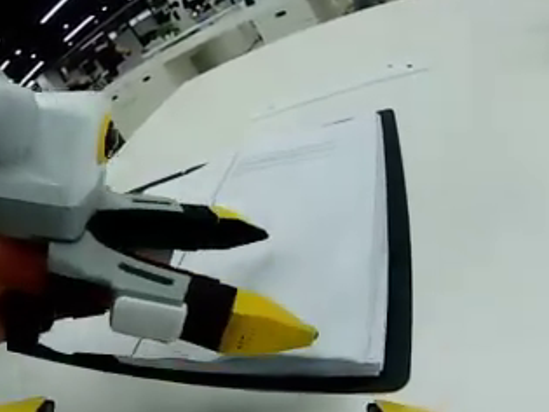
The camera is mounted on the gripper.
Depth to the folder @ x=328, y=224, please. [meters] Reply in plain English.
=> Measured from the camera, the folder @ x=328, y=224 is 0.285 meters away.
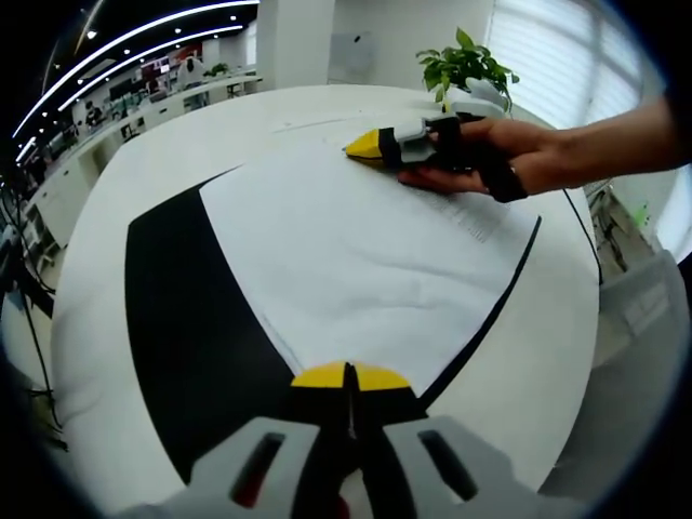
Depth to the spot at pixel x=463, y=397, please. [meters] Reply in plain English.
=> Measured from the camera, the spot at pixel x=463, y=397 is 0.113 meters away.
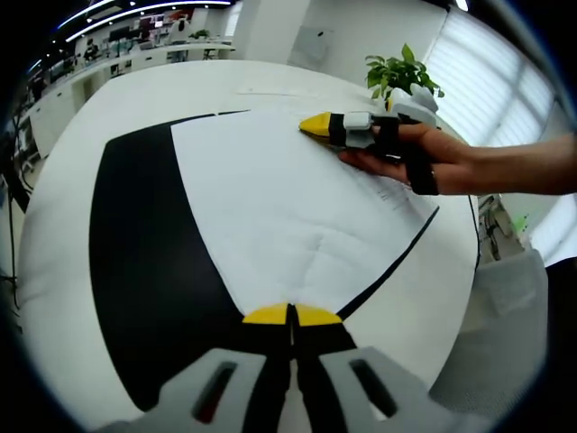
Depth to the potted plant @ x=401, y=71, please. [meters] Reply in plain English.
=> Measured from the camera, the potted plant @ x=401, y=71 is 0.563 meters away.
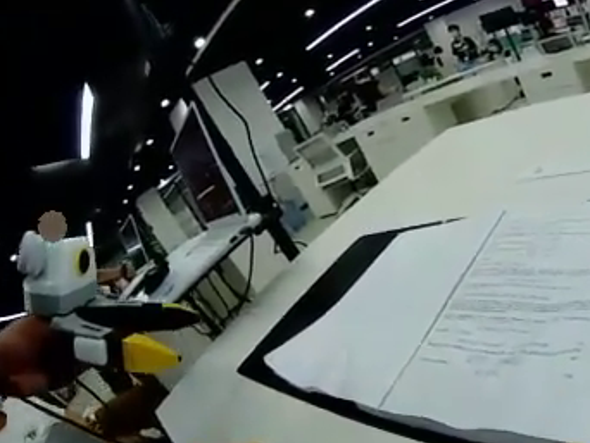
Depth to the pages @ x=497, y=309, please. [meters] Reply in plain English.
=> Measured from the camera, the pages @ x=497, y=309 is 0.259 meters away.
